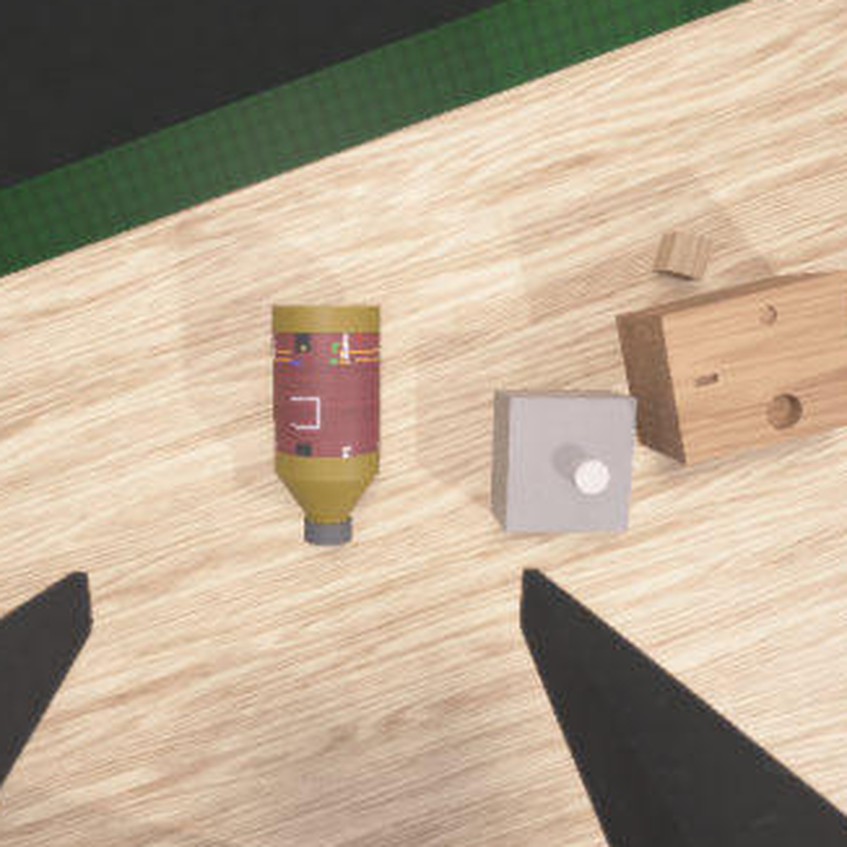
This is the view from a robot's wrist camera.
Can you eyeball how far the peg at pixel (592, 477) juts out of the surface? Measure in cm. 1.1 cm
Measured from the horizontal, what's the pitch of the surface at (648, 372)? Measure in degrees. 90 degrees
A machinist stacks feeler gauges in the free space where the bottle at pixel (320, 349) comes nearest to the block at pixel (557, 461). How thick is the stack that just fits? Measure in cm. 7.5 cm
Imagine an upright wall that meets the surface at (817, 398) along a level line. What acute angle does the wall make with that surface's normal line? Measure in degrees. 0 degrees
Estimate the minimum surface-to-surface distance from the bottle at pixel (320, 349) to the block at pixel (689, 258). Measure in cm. 17.4 cm
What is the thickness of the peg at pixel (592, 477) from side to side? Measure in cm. 1.9 cm
